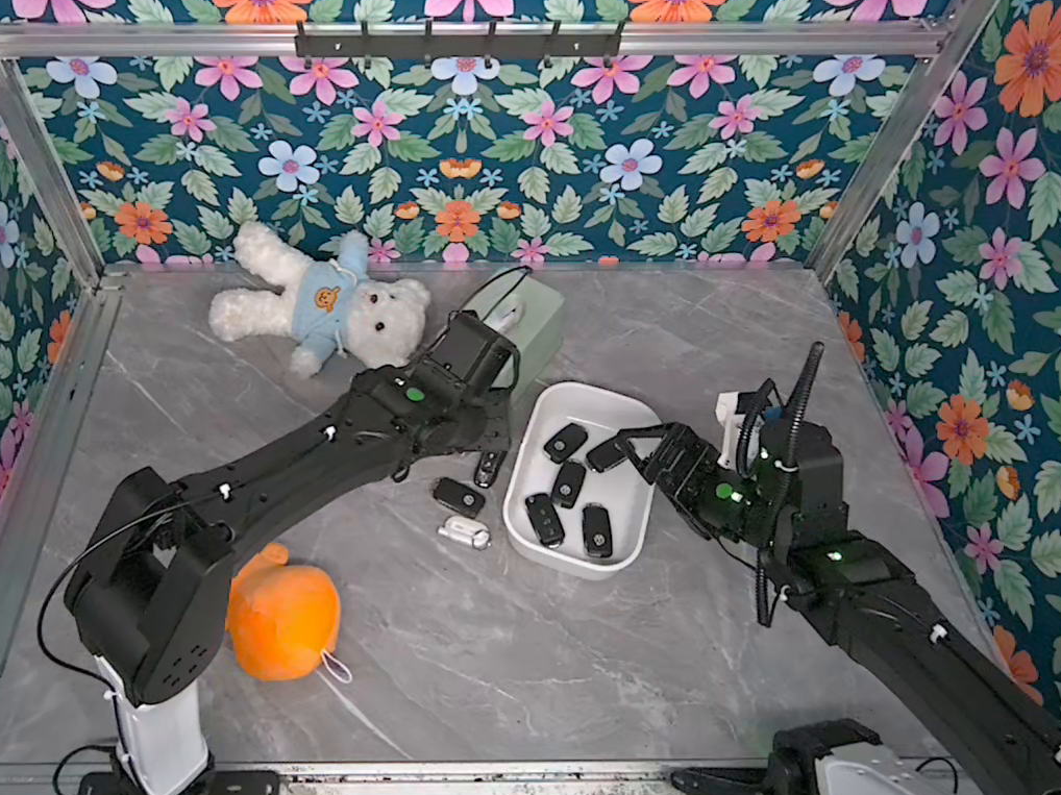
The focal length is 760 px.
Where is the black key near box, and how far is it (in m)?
(546, 514), 0.941 m
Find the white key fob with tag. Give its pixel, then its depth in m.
(459, 528), 0.937 m
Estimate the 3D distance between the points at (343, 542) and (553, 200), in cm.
59.9
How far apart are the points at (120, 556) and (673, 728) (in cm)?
62.6
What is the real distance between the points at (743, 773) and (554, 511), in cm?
32.7
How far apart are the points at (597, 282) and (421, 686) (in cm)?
66.5
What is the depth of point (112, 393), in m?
1.09
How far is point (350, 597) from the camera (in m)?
0.90
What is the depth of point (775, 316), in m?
1.17
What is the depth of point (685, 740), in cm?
80.3
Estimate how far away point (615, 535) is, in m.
0.93
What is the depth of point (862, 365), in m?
1.16
